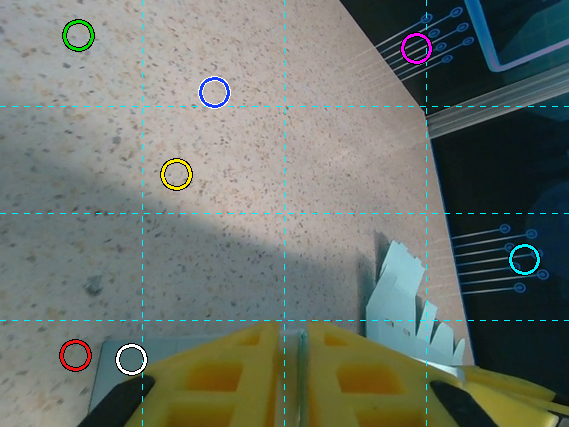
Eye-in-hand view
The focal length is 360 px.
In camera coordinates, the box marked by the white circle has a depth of 16 cm.
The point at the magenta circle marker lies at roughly 60 cm from the camera.
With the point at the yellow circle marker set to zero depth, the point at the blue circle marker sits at 4 cm.
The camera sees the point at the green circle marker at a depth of 17 cm.
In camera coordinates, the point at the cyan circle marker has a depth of 64 cm.
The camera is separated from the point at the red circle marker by 14 cm.
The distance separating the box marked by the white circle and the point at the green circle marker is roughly 16 cm.
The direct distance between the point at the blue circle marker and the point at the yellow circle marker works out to 8 cm.
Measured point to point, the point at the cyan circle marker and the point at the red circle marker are 72 cm apart.
